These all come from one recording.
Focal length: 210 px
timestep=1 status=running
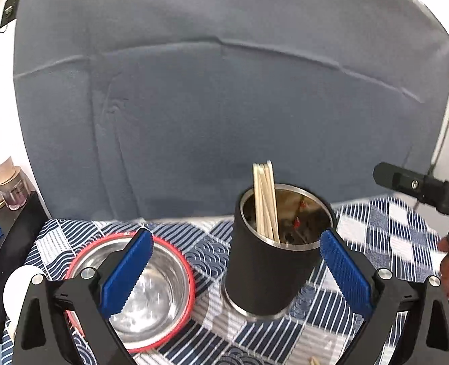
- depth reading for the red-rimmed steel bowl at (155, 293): 25.0 cm
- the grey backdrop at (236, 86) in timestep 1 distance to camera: 27.8 cm
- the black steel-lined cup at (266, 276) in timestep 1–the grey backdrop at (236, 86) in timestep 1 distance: 24.9 cm
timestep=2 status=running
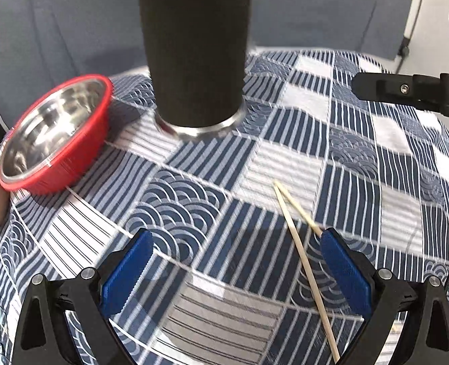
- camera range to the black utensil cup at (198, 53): 14.5 cm
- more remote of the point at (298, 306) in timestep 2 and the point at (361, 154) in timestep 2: the point at (361, 154) in timestep 2
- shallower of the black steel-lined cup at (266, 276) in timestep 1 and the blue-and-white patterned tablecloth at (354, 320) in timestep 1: the black steel-lined cup
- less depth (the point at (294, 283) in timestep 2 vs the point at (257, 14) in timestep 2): the point at (294, 283) in timestep 2
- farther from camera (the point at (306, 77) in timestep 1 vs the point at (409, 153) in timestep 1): the point at (409, 153) in timestep 1
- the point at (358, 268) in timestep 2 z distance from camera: 6.8 cm
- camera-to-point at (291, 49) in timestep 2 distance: 37.9 cm
